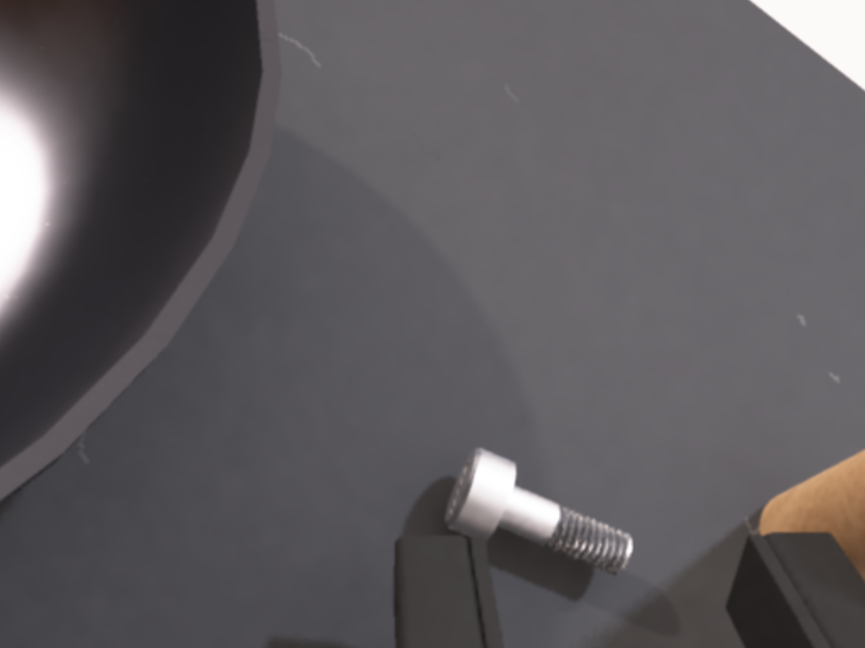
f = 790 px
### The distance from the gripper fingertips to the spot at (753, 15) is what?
8 inches from the fingertips.

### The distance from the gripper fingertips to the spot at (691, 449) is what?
2 inches from the fingertips.

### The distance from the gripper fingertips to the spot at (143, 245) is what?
4 inches from the fingertips.

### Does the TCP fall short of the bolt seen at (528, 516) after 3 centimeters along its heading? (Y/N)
N

